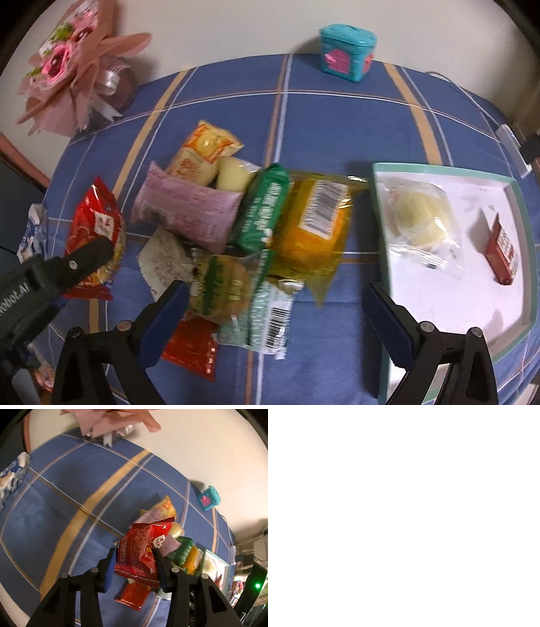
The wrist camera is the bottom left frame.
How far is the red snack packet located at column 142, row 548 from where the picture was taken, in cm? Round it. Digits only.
10
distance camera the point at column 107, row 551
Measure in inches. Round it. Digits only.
7
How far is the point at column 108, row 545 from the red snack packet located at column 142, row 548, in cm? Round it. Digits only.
11
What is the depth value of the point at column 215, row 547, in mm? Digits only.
326
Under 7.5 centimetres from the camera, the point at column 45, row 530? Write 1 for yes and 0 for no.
0
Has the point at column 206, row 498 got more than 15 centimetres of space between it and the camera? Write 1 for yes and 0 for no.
1
